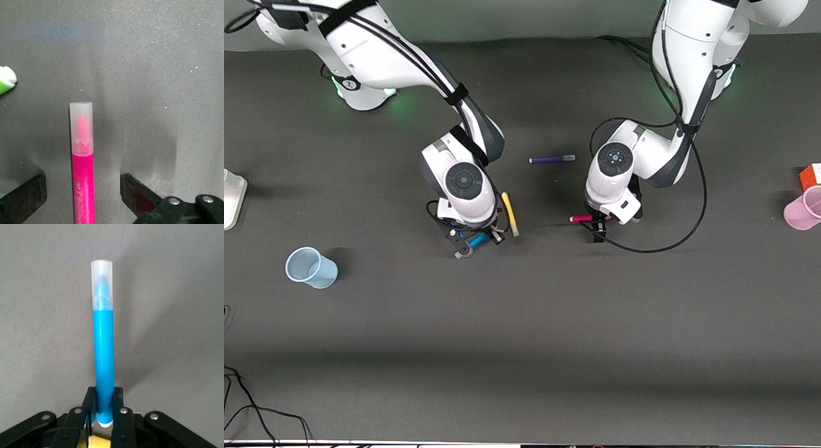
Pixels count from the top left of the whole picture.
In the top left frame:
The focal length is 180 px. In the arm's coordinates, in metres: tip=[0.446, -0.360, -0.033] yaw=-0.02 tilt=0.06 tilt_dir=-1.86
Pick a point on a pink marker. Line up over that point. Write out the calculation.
Pink marker: at (82, 168)
Going straight down, the gripper lands at: (86, 182)
Offset right in the image ≈ 0.001 m
Offset up in the image ≈ 0.029 m
Image right, in the arm's axes = (cos(yaw), sin(yaw)) = (cos(-0.02), sin(-0.02)) = (1.000, -0.020)
Image up, in the arm's axes = (-sin(yaw), cos(yaw)) = (0.020, 1.000)
Move = offset right × image right + offset up × image up = 0.001 × (1.000, -0.020) + 0.029 × (0.020, 1.000) = (0.002, 0.029) m
New position = tip + move = (0.446, -0.360) + (0.002, 0.029) = (0.448, -0.331) m
Length of the move = √(0.002² + 0.029²) = 0.029 m
Lined up already (within 0.02 m)? 0.029 ≥ 0.02, so no
